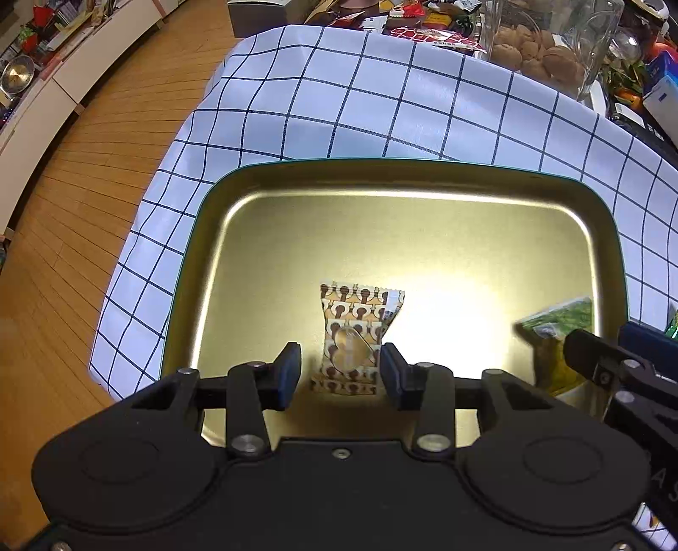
Q1. Work out how much farther the gold tray at <423, 178> lies from the camera than the point at <134, 411> does.
A1. 0.152 m

Q2. Based on this photo, what's the distance between the brown patterned candy at <354, 334> and the point at <272, 194>?
A2. 0.134 m

Q3. Work out how far the point at <168, 113> is from the gold tray at <423, 178>.
A3. 0.962 m

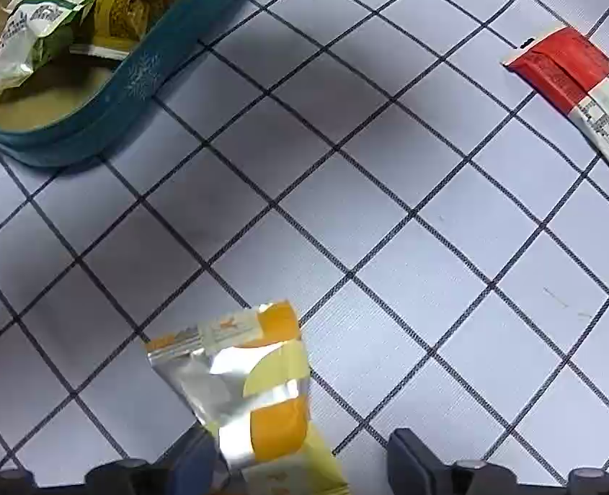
Q4. Work out how much farther the point at <191, 419> lies from the camera than the yellow snack at <250, 405> does.
A4. 0.045 m

Q5. Based on this photo, what's the distance between the point at <581, 486> and the yellow snack at <250, 405>?
A5. 0.086 m

Q6. Work out how far the point at <458, 38> is from the point at <114, 209>.
A6. 0.175 m

